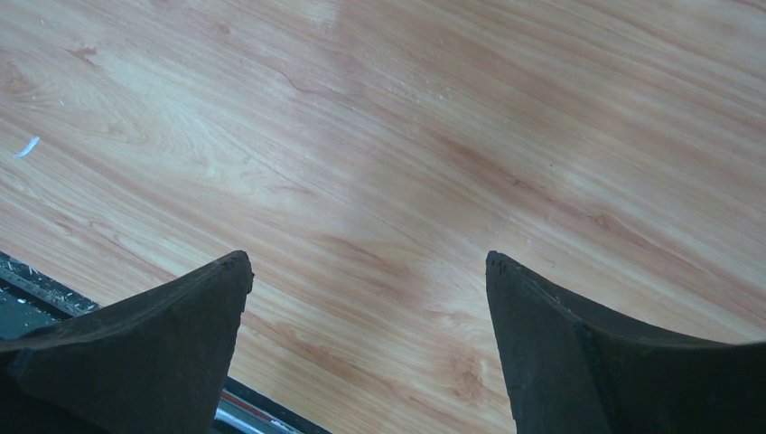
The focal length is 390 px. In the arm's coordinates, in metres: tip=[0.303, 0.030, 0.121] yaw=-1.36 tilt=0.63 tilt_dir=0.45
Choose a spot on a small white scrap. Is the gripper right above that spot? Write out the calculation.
Small white scrap: at (35, 139)
Where the gripper would land: (400, 198)
Gap right in the image: about -0.289 m
Gap up in the image: about 0.038 m
Image right, in the arm's axes = (cos(yaw), sin(yaw)) = (cos(-1.36), sin(-1.36)) = (0.209, -0.978)
Image up, in the arm's axes = (-sin(yaw), cos(yaw)) = (0.978, 0.209)
Move = gap right * image right + gap up * image up = -0.289 * (0.209, -0.978) + 0.038 * (0.978, 0.209) = (-0.023, 0.291) m
Goal = tip + move = (0.303, 0.030) + (-0.023, 0.291) = (0.280, 0.321) m
Distance to move = sqrt((-0.023)^2 + 0.291^2) = 0.292 m
Lined up (within 0.02 m)? 0.292 >= 0.02, so no
